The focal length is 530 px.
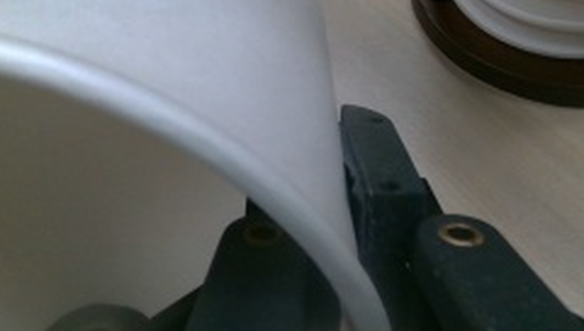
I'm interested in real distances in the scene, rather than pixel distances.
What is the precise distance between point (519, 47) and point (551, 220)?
2.13 inches

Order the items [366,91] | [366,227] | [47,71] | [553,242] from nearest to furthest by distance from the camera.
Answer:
[47,71]
[366,227]
[553,242]
[366,91]

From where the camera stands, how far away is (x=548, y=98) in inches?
6.58

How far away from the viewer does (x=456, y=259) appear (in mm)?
67

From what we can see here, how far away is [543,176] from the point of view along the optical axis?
0.526ft

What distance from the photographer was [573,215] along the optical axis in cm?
15.4

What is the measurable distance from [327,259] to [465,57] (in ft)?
0.424

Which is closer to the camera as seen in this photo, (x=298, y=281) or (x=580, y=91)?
(x=298, y=281)

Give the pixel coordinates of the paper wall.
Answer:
(135, 45)

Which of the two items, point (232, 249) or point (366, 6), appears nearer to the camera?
point (232, 249)

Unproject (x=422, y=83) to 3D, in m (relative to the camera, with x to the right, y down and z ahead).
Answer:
(0.045, -0.028, 0.181)

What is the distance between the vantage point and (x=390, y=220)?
0.078 meters

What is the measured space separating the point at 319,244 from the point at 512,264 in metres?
0.024

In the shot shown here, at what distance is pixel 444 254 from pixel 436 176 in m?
0.101

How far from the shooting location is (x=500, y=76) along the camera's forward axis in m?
0.168

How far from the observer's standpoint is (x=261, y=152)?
0.063 metres

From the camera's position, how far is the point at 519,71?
0.164 m

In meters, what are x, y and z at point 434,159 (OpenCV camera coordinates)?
(0.045, -0.002, 0.168)
